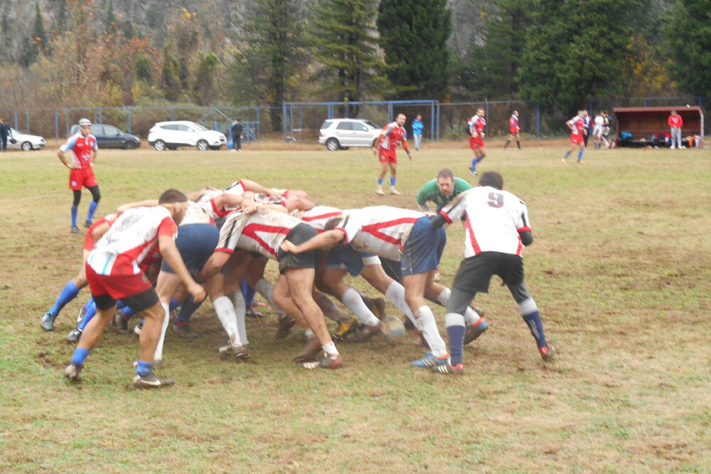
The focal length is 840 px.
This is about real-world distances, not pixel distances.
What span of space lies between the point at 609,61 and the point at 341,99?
1564 centimetres

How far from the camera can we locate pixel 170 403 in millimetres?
6402

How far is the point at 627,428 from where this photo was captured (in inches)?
226

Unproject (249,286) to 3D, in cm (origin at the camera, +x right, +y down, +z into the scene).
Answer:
(-112, 52, 884)

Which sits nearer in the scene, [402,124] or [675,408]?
[675,408]

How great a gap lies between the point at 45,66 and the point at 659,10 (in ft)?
145

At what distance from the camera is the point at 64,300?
8.52 m

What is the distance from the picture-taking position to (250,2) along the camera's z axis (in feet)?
255

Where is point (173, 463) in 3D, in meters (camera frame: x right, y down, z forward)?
(-1.13, 1.41, 5.22)

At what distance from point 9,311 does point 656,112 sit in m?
34.1

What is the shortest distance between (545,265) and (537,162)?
56.3ft

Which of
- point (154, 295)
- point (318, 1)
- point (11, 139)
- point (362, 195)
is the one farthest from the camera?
point (318, 1)

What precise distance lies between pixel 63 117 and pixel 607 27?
31.6m

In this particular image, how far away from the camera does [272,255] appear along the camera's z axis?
7.63 m

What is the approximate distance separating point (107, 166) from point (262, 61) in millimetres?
26111

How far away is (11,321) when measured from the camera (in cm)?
889

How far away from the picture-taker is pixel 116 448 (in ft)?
18.0

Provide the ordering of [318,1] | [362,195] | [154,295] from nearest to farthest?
[154,295], [362,195], [318,1]

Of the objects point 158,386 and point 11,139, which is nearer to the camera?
point 158,386

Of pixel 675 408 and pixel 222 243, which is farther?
pixel 222 243

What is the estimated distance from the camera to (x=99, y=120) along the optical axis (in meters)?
48.2

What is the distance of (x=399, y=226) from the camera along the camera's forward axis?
25.3 ft

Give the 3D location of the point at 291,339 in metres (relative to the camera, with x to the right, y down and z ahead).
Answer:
(-0.65, 1.03, 8.46)
